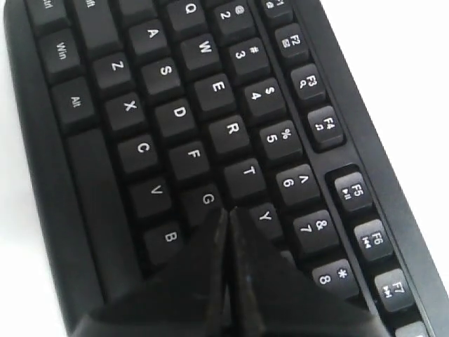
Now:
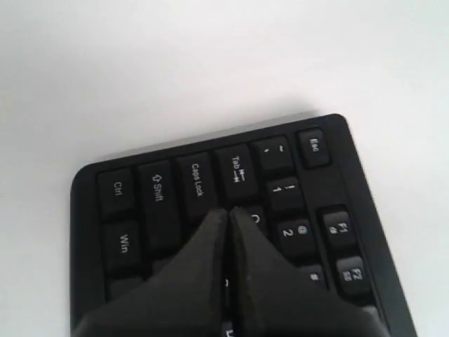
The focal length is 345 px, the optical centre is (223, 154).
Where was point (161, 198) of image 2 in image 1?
[93, 3]
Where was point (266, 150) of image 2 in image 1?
out of view
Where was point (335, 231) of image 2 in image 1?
[273, 6]
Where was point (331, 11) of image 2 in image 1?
out of view
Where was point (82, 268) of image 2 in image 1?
[22, 82]
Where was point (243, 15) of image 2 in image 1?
out of view
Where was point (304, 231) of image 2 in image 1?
[243, 11]
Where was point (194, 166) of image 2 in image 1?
out of view
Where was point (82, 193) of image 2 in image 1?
[12, 14]
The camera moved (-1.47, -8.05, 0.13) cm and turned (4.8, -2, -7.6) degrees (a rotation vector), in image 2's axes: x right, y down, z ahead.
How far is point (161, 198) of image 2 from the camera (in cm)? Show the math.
In image 1: (93, 3)
Lens distortion: small
Corrected for the turn = (93, 3) rotated by (-4.8, 2, 7.6) degrees = (129, 24)
Shift in y = 24 - 198 = -174 px
Pixels from centre = 24 - 154 = -130 px
Depth = (focal length × move down - pixels from centre × move ahead) / shift = (345 × (-8.05) - (-130) × 0.13) / (-174) = (-2777.25 - (-16.9)) / (-174) = -2760.35 / (-174) = 15.9 cm
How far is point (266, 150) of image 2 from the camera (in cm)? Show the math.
In image 1: out of view, so can't triangulate
Depth ≈ 16.4 cm
